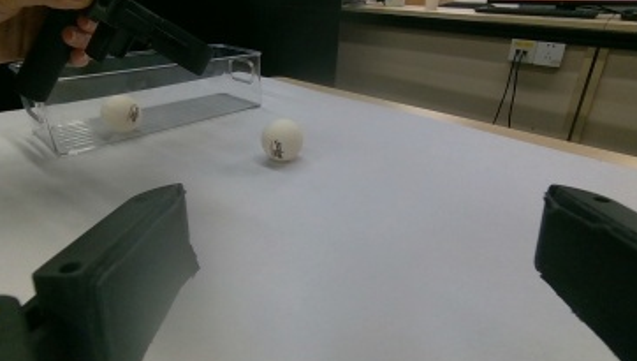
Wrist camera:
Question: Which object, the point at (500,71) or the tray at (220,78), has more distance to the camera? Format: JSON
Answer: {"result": "point at (500,71)"}

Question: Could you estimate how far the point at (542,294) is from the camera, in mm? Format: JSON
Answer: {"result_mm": 210}

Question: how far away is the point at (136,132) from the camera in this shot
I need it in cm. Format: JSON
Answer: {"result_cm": 41.1}

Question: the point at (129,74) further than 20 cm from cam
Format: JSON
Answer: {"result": true}

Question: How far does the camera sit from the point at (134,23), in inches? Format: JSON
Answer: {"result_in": 9.9}

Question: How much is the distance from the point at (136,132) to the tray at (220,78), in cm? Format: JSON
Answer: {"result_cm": 11.7}

